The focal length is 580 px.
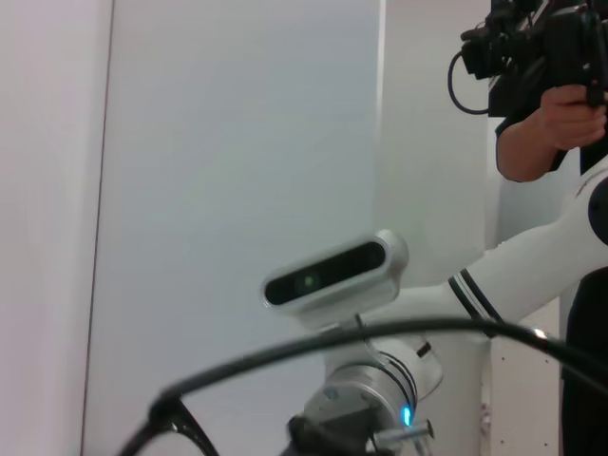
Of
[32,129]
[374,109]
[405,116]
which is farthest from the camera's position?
[405,116]

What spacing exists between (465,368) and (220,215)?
1159 millimetres

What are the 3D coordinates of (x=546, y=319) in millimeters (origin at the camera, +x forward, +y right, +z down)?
(1749, 746, 267)

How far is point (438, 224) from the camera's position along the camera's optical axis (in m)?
1.612

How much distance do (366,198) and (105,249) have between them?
0.362 metres

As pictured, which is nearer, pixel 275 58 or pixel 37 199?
pixel 37 199

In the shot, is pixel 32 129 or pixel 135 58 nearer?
pixel 32 129

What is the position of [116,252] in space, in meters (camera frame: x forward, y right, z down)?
(0.798, -0.249, 0.030)

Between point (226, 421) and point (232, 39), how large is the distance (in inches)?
20.21

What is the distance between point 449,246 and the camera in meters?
1.652

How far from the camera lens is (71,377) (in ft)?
2.488

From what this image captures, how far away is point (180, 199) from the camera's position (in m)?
0.790

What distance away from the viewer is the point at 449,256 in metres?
1.652

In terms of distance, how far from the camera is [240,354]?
2.548 ft

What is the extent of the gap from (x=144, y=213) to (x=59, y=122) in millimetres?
164

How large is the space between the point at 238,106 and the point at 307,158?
116 mm

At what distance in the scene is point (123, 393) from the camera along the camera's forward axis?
79.4 centimetres

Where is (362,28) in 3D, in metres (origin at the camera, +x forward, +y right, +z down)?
(0.769, 0.086, -0.267)

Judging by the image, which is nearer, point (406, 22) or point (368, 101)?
point (368, 101)

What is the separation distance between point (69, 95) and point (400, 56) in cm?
104.4

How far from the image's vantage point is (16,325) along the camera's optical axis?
2.068ft

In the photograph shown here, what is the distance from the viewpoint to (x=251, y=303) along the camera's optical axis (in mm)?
777

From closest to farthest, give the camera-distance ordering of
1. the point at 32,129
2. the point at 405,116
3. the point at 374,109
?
the point at 32,129 → the point at 374,109 → the point at 405,116
